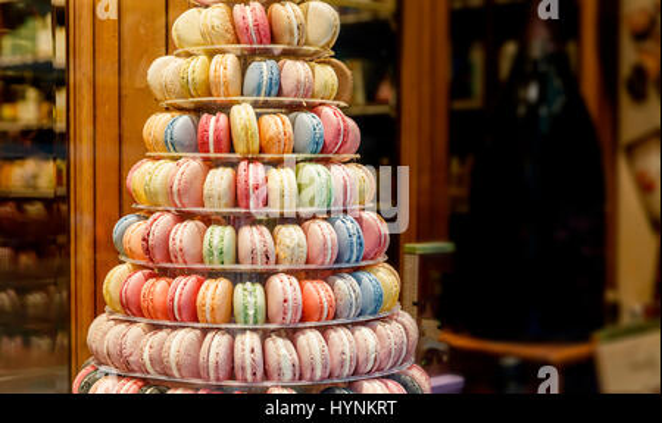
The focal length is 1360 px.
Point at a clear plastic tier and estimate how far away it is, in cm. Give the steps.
Pixel: (255, 385)
Edges: (102, 370), (411, 364)
Size in pixels = sqrt((411 - 102)^2 + (370 - 364)^2) = 309 px
Actual size ≈ 26.4 cm
Distance from the camera = focal length * actual size / size in pixels = 1360 * 26.4 / 309 = 116.2 cm
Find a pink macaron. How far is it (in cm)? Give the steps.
Pixel: (283, 300)
Edges: (280, 273), (286, 323)
Size in pixels = sqrt((286 - 280)^2 + (323 - 273)^2) = 50 px
Actual size ≈ 4.4 cm
Distance from the camera = focal length * actual size / size in pixels = 1360 * 4.4 / 50 = 119.7 cm
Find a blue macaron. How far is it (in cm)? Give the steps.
Pixel: (349, 240)
Edges: (343, 216), (352, 263)
Size in pixels = sqrt((352 - 343)^2 + (263 - 216)^2) = 48 px
Actual size ≈ 4.2 cm
Distance from the camera = focal length * actual size / size in pixels = 1360 * 4.2 / 48 = 119.0 cm
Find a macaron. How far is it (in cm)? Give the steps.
Pixel: (312, 356)
Edges: (305, 329), (319, 381)
Size in pixels = sqrt((319 - 305)^2 + (381 - 329)^2) = 54 px
Actual size ≈ 4.6 cm
Distance from the camera = focal length * actual size / size in pixels = 1360 * 4.6 / 54 = 115.9 cm
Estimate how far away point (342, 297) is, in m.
1.209
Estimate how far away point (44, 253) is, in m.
1.378
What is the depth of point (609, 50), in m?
0.927
